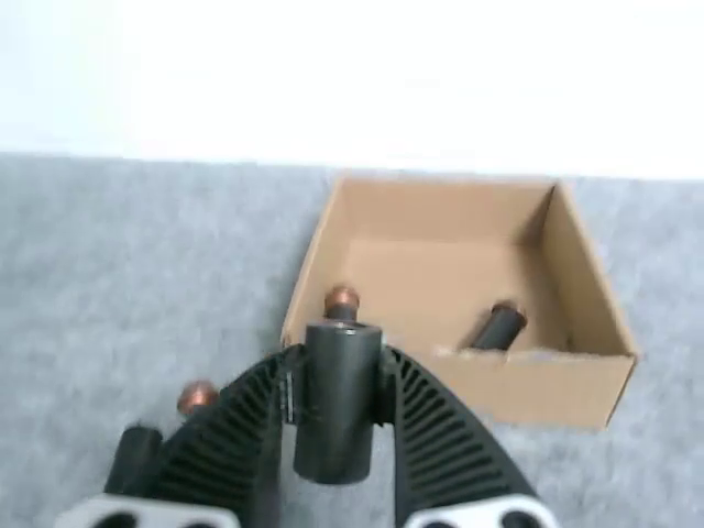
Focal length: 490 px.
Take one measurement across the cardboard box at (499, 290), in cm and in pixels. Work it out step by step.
Actual span ≈ 17.1 cm
Edge pixels: (318, 227), (630, 337)
Apparent span = √((630 - 318)² + (337 - 227)²) = 331 px
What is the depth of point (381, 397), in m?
0.118
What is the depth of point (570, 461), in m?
0.226
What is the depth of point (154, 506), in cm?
7.1
